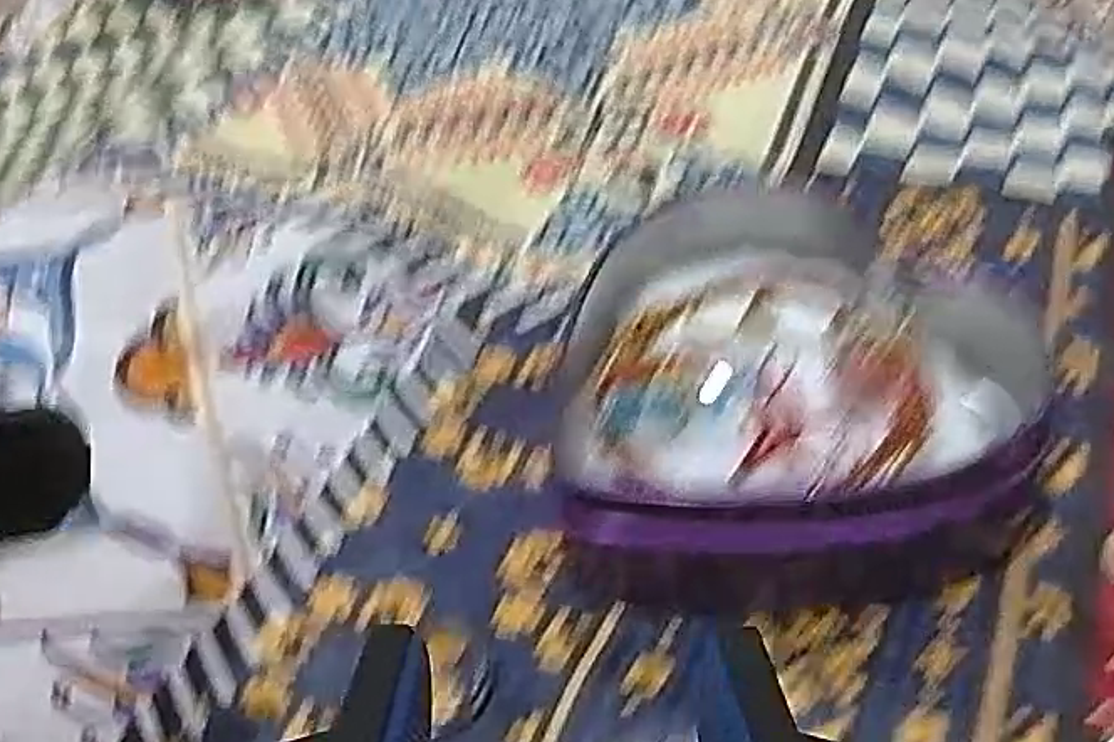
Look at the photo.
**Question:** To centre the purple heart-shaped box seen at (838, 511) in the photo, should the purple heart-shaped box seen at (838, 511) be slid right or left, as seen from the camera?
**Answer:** left

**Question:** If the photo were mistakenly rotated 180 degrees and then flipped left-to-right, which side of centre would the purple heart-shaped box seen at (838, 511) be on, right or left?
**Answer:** right

